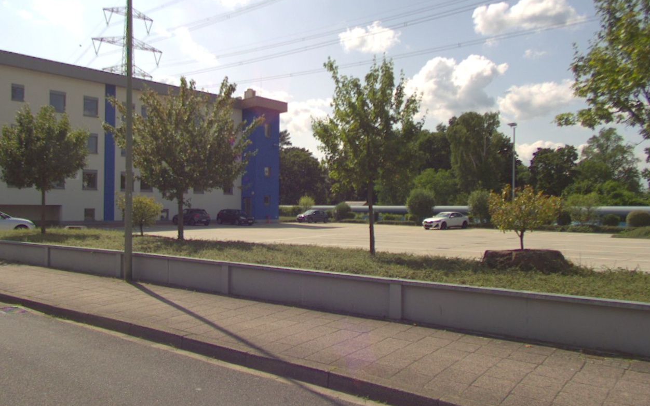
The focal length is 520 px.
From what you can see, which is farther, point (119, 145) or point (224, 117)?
point (119, 145)

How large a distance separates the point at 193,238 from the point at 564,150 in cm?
8527

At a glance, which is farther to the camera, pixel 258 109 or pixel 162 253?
pixel 258 109

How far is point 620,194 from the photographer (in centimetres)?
5345

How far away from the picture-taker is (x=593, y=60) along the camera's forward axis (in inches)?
278

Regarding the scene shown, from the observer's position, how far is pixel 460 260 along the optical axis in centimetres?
687

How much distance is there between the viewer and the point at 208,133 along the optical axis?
12576 mm

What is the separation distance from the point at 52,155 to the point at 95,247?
587cm

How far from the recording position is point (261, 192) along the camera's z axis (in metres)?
54.0

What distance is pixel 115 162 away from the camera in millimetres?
42999

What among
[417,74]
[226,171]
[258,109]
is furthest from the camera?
[258,109]

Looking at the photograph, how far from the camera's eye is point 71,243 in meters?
11.0

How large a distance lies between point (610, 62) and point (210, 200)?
4720 centimetres

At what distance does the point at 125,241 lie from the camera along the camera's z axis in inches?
392

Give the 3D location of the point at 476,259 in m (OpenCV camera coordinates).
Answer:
(1.91, 0.71, 7.01)

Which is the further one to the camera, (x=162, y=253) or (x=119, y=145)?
(x=119, y=145)

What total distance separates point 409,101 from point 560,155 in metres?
79.4

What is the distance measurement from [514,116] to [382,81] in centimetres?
3711

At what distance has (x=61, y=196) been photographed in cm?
3915

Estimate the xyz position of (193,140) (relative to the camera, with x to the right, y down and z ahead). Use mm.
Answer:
(-3241, -1504, 12468)

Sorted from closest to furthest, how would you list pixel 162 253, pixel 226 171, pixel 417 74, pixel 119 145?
1. pixel 162 253
2. pixel 417 74
3. pixel 226 171
4. pixel 119 145

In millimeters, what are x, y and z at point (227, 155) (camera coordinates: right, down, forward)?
(-2692, -1276, 13971)

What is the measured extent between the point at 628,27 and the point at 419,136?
4006 mm
